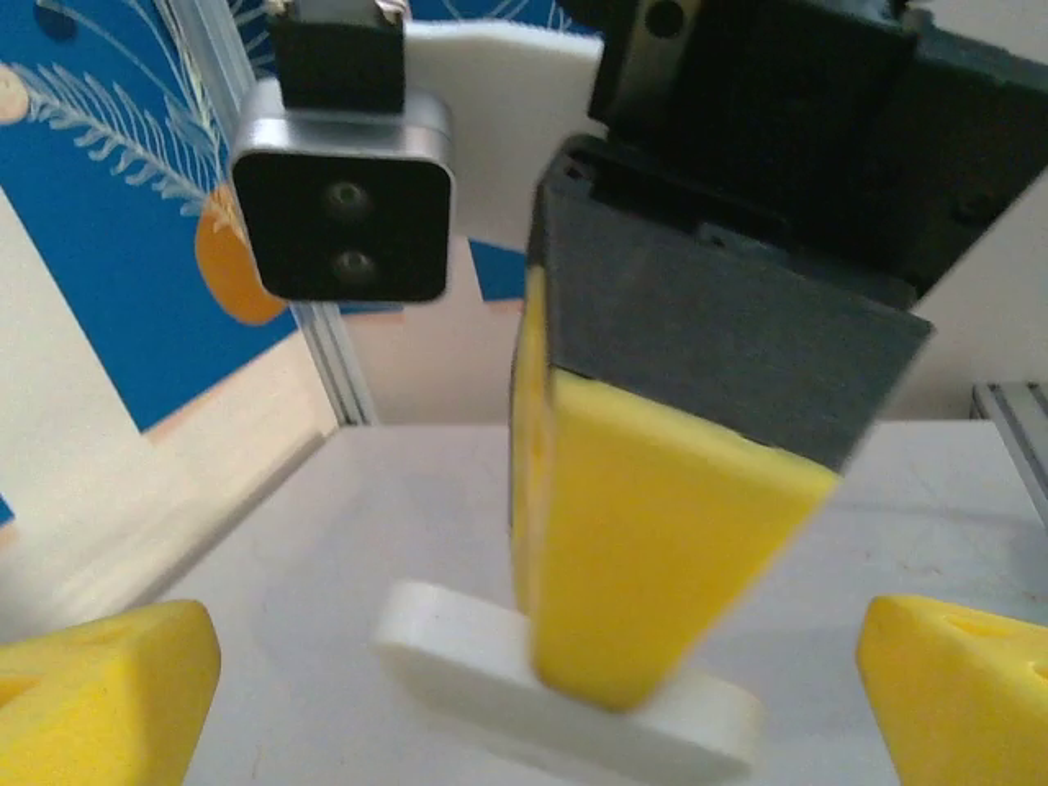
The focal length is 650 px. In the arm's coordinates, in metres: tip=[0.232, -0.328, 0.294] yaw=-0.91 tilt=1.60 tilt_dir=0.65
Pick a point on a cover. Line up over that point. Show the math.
Cover: at (442, 655)
Where the gripper would land: (535, 631)
Gap right in the image: about -0.011 m
Gap up in the image: about -0.009 m
Image right, in the arm's axes = (cos(yaw), sin(yaw)) = (cos(-0.91), sin(-0.91)) = (0.614, -0.790)
Image up, in the arm's axes = (-sin(yaw), cos(yaw)) = (0.790, 0.614)
Move = gap right * image right + gap up * image up = -0.011 * (0.614, -0.790) + (-0.009) * (0.790, 0.614) = (-0.014, 0.003) m
New position = tip + move = (0.232, -0.328) + (-0.014, 0.003) = (0.218, -0.325) m
Length of the move = sqrt((-0.014)^2 + 0.003^2) = 0.014 m
Lined up to begin with (within 0.02 m)? 0.014 < 0.02, so yes
